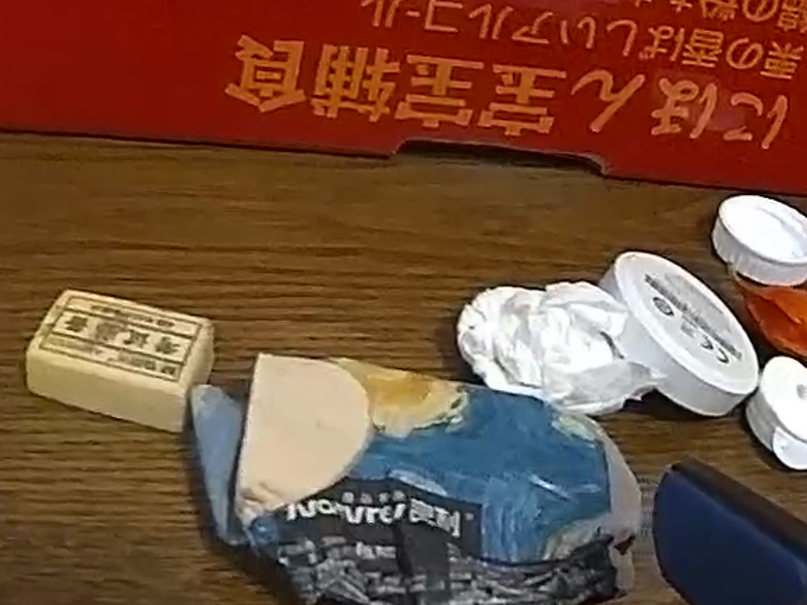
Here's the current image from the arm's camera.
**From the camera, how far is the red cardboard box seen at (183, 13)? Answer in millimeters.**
It's roughly 250 mm from the lens.

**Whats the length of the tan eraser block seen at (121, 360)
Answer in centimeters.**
3.4 cm, roughly.

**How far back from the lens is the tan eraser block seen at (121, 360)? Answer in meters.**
Depth: 0.187 m.

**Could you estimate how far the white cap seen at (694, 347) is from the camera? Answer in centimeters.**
Depth: 19.9 cm.

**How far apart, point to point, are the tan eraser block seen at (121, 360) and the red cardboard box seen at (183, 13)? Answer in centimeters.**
Best guess: 9.9 cm.

